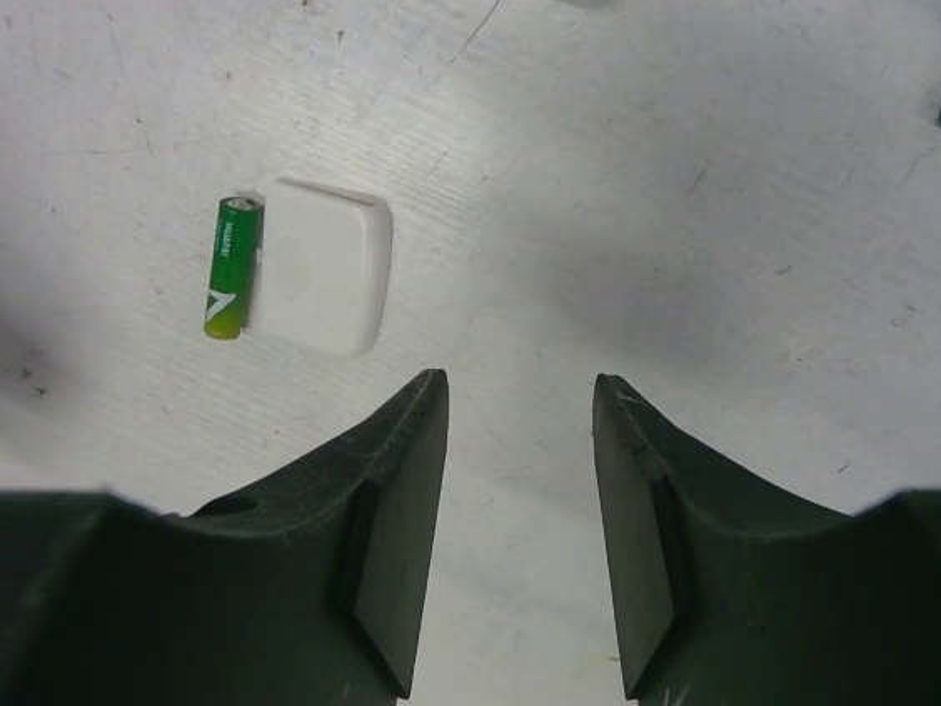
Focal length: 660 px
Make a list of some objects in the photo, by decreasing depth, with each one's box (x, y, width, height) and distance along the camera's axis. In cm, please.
white plastic square: [249, 179, 143, 177], 18.8 cm
green battery: [204, 197, 60, 143], 18.0 cm

